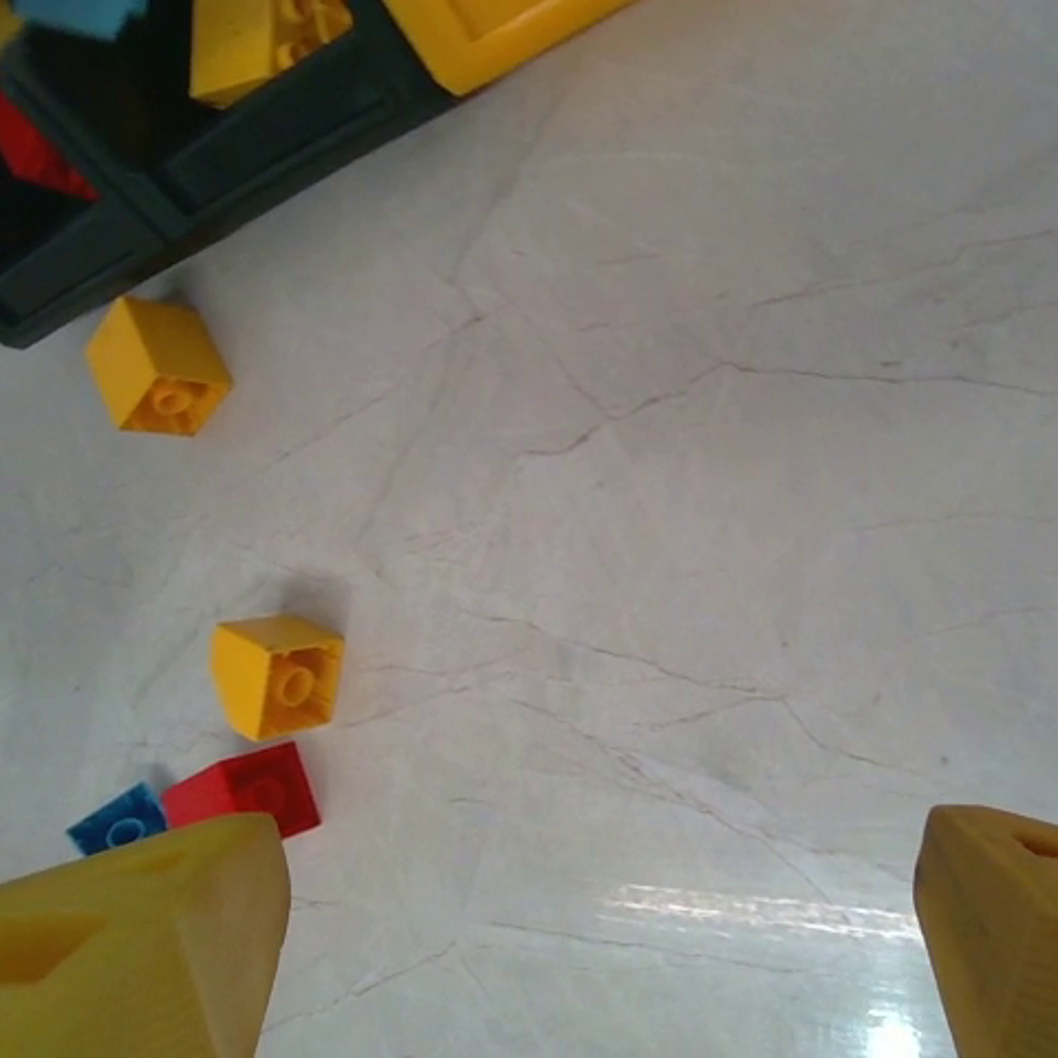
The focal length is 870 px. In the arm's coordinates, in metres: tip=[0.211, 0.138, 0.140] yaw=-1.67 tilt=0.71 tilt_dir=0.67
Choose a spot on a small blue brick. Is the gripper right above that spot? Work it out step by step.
Small blue brick: pixel (133, 816)
Going straight down, the gripper lands at: (879, 692)
Gap right in the image ≈ -0.286 m
Gap up in the image ≈ -0.069 m
Image right, in the arm's axes = (cos(yaw), sin(yaw)) = (cos(-1.67), sin(-1.67)) = (-0.099, -0.995)
Image up, in the arm's axes = (-sin(yaw), cos(yaw)) = (0.995, -0.099)
Move = gap right × image right + gap up × image up = -0.286 × (-0.099, -0.995) + (-0.069) × (0.995, -0.099) = (-0.040, 0.291) m
Target = tip + move = (0.211, 0.138) + (-0.040, 0.291) = (0.171, 0.429) m
Distance to move = √((-0.040)² + 0.291²) = 0.294 m
Lined up (within 0.02 m)? 0.294 ≥ 0.02, so no
